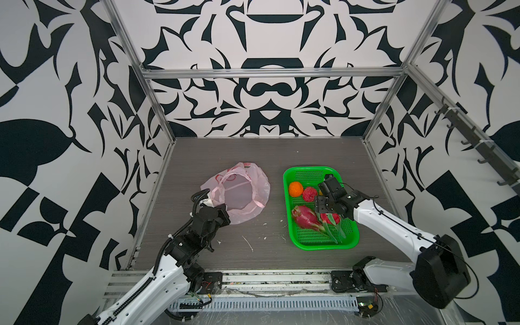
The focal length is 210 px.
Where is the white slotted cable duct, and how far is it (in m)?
(323, 303), 0.717 m
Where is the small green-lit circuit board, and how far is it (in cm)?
(367, 306), 71.4 cm
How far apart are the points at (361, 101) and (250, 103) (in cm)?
59.8
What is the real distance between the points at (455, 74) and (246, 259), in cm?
102.4
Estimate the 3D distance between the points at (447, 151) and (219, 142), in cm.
106.4
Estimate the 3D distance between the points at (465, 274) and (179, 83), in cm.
118.9
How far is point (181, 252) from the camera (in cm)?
55.4
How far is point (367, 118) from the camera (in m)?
1.181
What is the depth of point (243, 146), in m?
1.281
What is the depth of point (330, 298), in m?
0.727
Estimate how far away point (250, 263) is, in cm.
80.2
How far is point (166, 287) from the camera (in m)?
0.585
